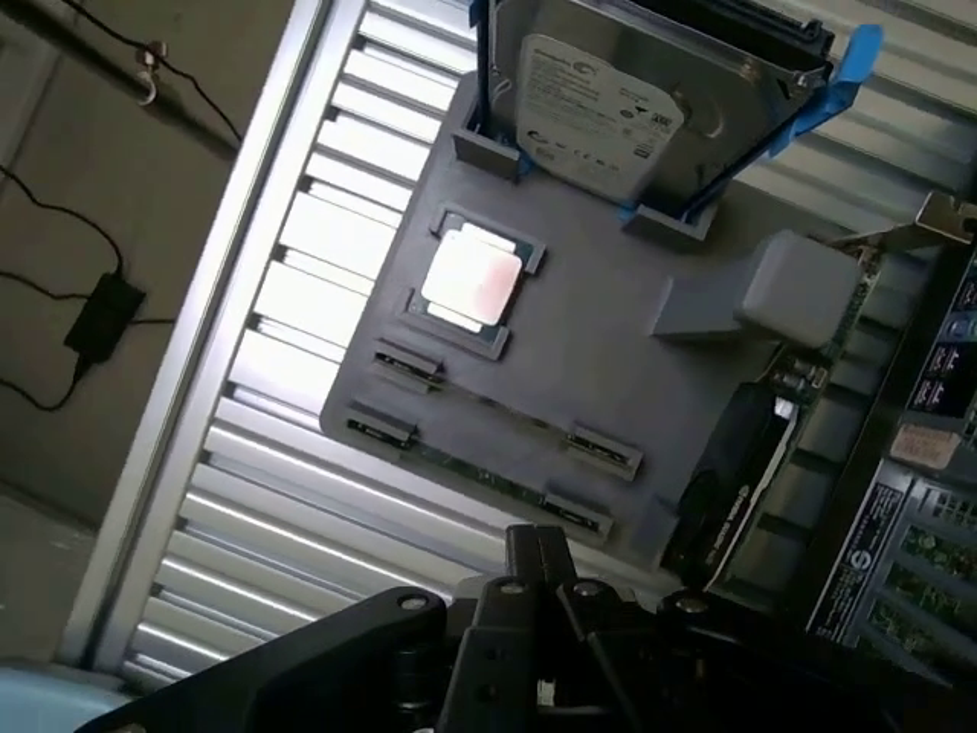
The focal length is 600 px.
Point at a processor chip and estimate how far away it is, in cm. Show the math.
Location: (473, 275)
Opposite edges: (432, 261), (510, 295)
Size in pixels = sqrt((510 - 432)^2 + (295 - 261)^2) = 85 px
Actual size ≈ 4.3 cm
Depth = focal length * actual size / size in pixels = 600 * 4.3 / 85 = 30.4 cm
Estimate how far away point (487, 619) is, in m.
0.098
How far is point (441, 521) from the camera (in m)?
0.327
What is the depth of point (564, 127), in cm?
24.6
